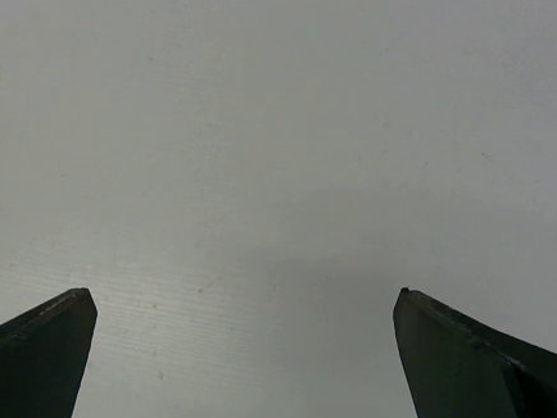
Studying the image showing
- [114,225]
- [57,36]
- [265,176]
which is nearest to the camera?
[114,225]

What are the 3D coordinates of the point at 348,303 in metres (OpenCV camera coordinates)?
(0.053, 0.072, 0.387)

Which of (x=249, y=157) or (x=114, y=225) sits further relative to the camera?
(x=249, y=157)

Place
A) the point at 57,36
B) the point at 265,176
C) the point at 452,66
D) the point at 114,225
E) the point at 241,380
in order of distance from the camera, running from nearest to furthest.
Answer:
the point at 241,380 → the point at 114,225 → the point at 265,176 → the point at 57,36 → the point at 452,66

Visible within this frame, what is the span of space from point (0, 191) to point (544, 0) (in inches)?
20.69

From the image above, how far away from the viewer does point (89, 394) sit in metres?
0.344

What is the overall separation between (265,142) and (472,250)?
0.188m

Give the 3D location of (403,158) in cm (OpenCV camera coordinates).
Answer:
(10.4, -4.2, 43.4)

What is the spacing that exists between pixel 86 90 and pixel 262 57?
15.6 centimetres

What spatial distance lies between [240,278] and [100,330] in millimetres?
110

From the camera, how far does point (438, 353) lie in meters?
0.115

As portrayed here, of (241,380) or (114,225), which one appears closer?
(241,380)

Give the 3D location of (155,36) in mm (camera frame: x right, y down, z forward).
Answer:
(-110, -155, 452)

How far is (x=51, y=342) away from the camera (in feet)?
0.376

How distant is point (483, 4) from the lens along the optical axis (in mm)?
500

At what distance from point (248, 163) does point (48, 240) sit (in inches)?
6.69

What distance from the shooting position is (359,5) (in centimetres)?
48.5

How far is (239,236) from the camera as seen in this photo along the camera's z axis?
0.396 metres

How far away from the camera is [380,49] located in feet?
1.543

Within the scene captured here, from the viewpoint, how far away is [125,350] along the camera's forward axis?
0.357 metres

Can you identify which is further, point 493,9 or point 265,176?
point 493,9

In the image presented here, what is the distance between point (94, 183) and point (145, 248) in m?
0.069

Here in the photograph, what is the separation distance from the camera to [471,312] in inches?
15.52
